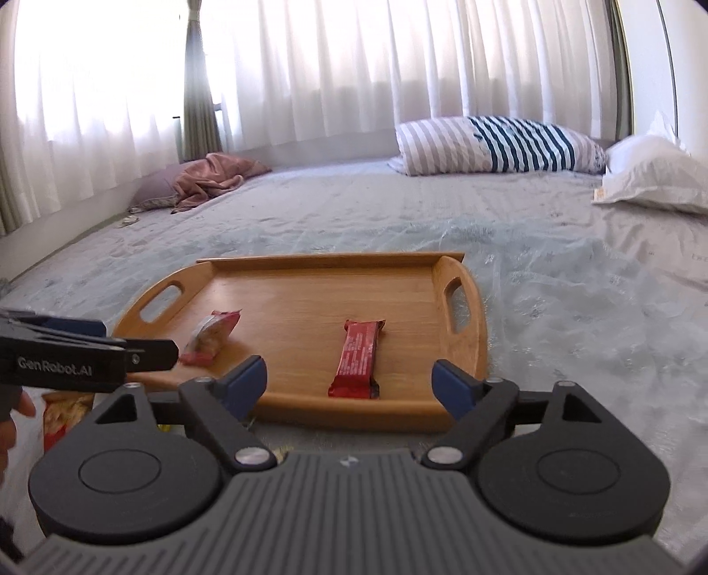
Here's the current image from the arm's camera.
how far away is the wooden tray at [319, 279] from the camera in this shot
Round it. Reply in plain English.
40 cm or so.
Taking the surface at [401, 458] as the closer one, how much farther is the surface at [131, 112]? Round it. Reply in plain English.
Close to 102 cm.
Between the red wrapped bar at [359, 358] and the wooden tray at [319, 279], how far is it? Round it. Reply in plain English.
Estimated: 18 cm.
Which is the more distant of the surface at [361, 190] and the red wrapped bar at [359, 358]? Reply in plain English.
Looks like the surface at [361, 190].
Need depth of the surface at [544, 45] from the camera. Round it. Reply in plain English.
It's about 111 cm away.
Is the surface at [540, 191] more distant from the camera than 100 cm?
No.
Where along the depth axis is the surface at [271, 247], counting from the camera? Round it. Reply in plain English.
Maybe 54 cm.
